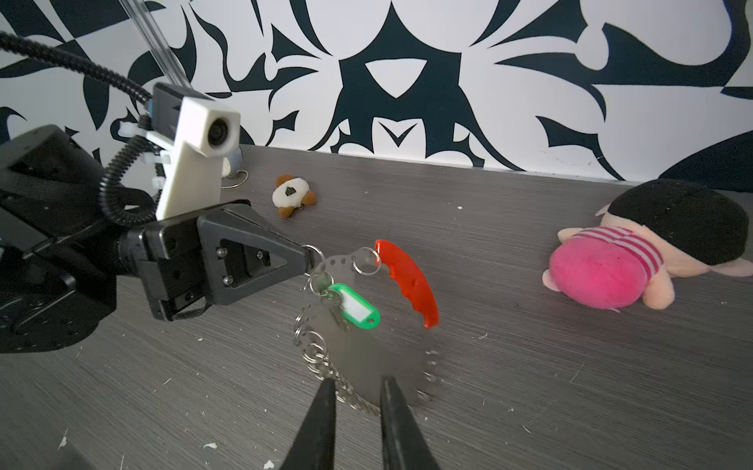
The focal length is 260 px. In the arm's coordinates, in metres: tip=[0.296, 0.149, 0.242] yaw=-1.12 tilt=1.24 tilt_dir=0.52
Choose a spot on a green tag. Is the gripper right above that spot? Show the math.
Green tag: at (364, 317)
Going straight down, the gripper lands at: (404, 464)
Gap right in the picture ~ -0.010 m
Gap up in the picture ~ 0.068 m
Picture right, in the arm's axes = (cos(yaw), sin(yaw)) = (cos(-1.12), sin(-1.12)) = (0.436, -0.900)
Picture up, in the arm's axes = (-sin(yaw), cos(yaw)) = (0.900, 0.436)
Move = gap right * picture right + gap up * picture up = -0.010 * (0.436, -0.900) + 0.068 * (0.900, 0.436) = (0.057, 0.039) m
New position = tip + move = (0.296, 0.149) + (0.057, 0.039) = (0.353, 0.188) m
Distance to move = sqrt(0.057**2 + 0.039**2) = 0.069 m
Lined up (within 0.02 m)? 0.069 >= 0.02, so no
